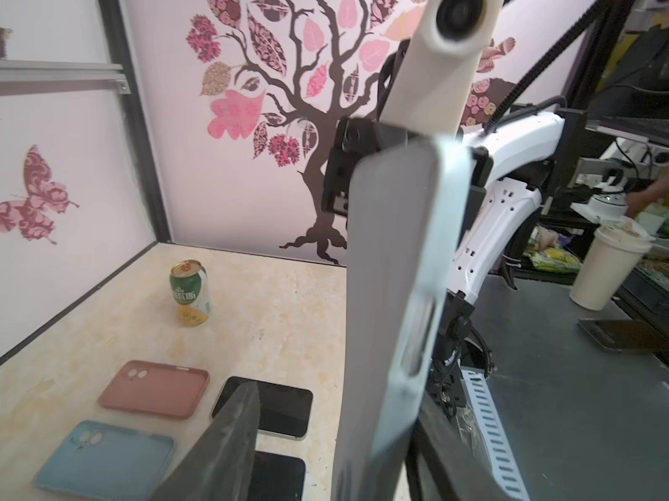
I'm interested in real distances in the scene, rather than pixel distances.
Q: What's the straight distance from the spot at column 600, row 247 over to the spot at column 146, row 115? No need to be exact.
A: About 117 centimetres.
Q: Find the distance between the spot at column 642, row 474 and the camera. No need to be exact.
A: About 42 centimetres.
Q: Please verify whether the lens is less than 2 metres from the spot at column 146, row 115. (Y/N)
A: Y.
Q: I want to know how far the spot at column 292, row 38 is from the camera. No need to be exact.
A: About 62 centimetres.
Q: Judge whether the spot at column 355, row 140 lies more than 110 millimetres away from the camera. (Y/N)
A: Y.
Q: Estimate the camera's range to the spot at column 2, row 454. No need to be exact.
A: About 37 centimetres.
